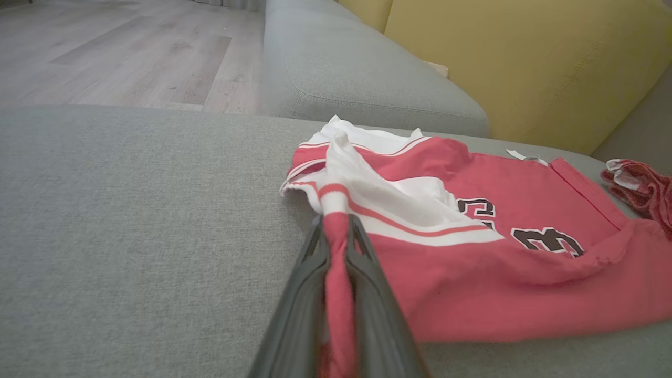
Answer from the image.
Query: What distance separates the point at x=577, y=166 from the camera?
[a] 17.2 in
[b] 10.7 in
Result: a
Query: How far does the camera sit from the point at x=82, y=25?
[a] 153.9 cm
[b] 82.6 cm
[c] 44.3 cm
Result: a
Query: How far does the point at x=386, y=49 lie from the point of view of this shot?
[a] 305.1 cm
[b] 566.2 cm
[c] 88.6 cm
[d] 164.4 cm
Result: c
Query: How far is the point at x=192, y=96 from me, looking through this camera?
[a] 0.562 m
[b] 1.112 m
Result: b
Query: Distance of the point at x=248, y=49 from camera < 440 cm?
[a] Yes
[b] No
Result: a
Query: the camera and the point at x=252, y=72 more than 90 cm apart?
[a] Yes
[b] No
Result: a
